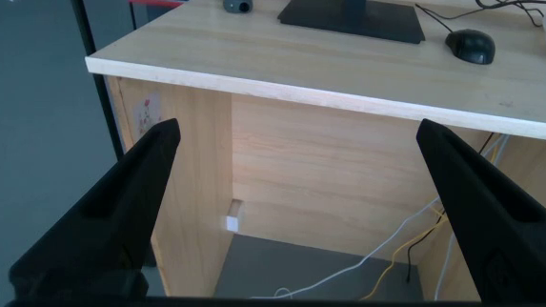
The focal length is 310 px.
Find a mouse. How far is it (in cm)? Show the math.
Position in the image: (470, 43)
Edges: (446, 39), (494, 51)
Apparent size = sqrt((494 - 446)^2 + (51 - 39)^2) = 49 px
True size ≈ 6.5 cm
Depth = focal length * true size / apparent size = 310 * 6.5 / 49 = 41.1 cm
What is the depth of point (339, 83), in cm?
32.4
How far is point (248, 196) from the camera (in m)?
1.096
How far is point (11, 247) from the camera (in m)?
1.194
